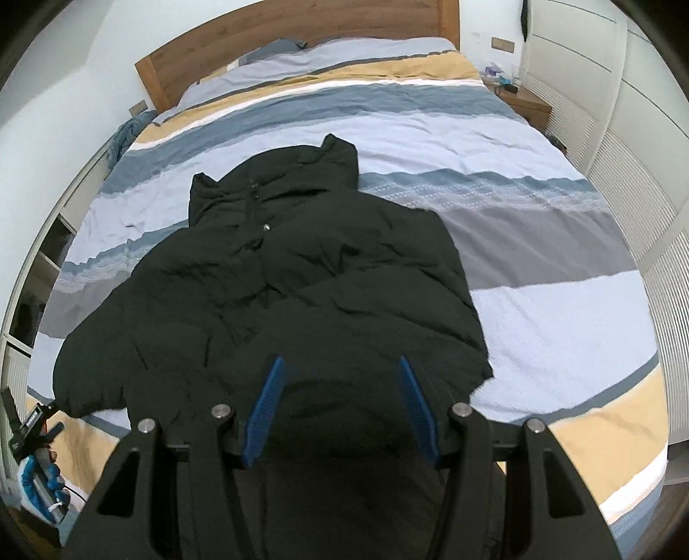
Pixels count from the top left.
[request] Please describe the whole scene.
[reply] A bedroom is seen from above, with a dark puffer jacket spread over striped bedding in white, grey, blue and yellow. Black gripper parts with blue strips reach in from the bottom, and a gloved hand with another device shows at the lower left. Pale cabinet doors stand along the right side.
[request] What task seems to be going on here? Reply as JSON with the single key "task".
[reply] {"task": "handling or folding a garment laid out flat"}
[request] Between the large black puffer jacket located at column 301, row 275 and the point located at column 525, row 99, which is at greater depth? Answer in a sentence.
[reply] Between the large black puffer jacket located at column 301, row 275 and the point located at column 525, row 99, the greater distance from the camera belongs to the point located at column 525, row 99.
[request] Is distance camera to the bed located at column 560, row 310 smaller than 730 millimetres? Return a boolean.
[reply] True
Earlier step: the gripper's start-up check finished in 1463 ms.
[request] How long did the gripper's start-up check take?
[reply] The start-up check took 1463 ms.
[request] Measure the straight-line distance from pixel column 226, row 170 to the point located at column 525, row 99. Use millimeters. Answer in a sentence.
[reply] The estimated distance from the point located at column 525, row 99 to pixel column 226, row 170 is 1522 millimetres.
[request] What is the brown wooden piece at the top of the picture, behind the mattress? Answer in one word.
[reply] Headboard
